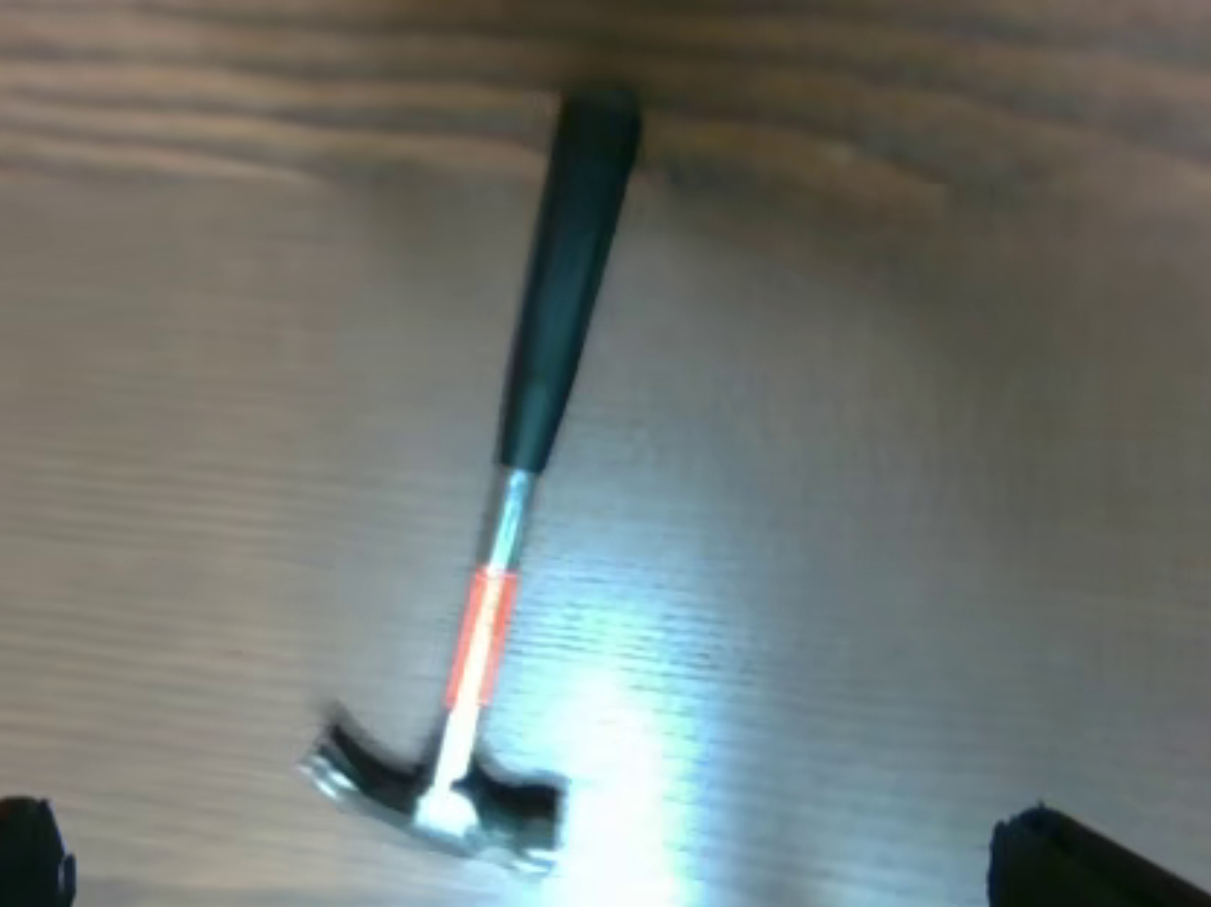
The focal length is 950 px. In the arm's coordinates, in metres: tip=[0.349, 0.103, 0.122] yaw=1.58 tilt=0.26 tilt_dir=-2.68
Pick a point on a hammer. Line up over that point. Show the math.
Hammer: at (474, 812)
Where the gripper would land: (592, 540)
Offset right in the picture ≈ -0.027 m
Offset up in the picture ≈ -0.068 m
Picture right, in the arm's axes = (cos(yaw), sin(yaw)) = (cos(1.58), sin(1.58)) = (-0.009, 1.000)
Picture up, in the arm's axes = (-sin(yaw), cos(yaw)) = (-1.000, -0.009)
Move = offset right · picture right + offset up · picture up = -0.027 · (-0.009, 1.000) + (-0.068) · (-1.000, -0.009) = (0.068, -0.026) m
New position = tip + move = (0.349, 0.103) + (0.068, -0.026) = (0.417, 0.077) m
Distance to move = √(0.068² + (-0.026)²) = 0.073 m
Lined up before the move (within 0.02 m)? 0.073 ≥ 0.02, so no
